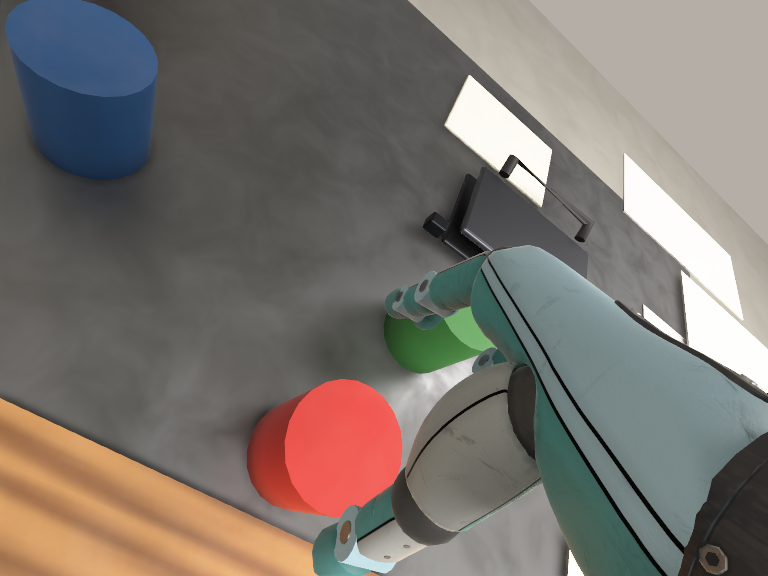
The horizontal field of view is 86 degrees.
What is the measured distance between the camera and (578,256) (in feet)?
1.909

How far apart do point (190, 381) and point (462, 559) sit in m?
0.277

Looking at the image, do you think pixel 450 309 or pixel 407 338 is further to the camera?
pixel 407 338

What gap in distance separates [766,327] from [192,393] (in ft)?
13.584

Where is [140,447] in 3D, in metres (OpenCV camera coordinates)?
(-0.162, 0.106, 0.274)

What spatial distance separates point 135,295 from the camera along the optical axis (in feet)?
1.007

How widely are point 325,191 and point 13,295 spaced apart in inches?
10.61

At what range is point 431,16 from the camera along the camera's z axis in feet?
7.464

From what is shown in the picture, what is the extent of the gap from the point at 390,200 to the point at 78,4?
0.309 m

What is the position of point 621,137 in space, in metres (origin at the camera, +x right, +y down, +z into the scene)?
(1.770, -1.122, 3.063)

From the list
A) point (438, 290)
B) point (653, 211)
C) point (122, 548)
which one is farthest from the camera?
point (653, 211)

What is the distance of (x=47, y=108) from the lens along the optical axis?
0.264 meters

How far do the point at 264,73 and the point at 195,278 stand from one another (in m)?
0.262

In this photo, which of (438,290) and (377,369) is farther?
(377,369)

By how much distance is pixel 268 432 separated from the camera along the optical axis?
27.1cm

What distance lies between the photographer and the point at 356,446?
25.6 centimetres

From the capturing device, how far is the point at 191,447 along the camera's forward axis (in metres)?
0.289

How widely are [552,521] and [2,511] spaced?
45.0 centimetres

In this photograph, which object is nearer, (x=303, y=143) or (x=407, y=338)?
(x=407, y=338)

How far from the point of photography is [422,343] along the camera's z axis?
363mm

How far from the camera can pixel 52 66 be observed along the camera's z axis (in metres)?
0.249

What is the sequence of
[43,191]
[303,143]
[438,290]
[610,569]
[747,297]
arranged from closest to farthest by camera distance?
1. [610,569]
2. [438,290]
3. [43,191]
4. [303,143]
5. [747,297]

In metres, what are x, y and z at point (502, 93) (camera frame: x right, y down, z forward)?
(0.210, -0.345, 0.729)
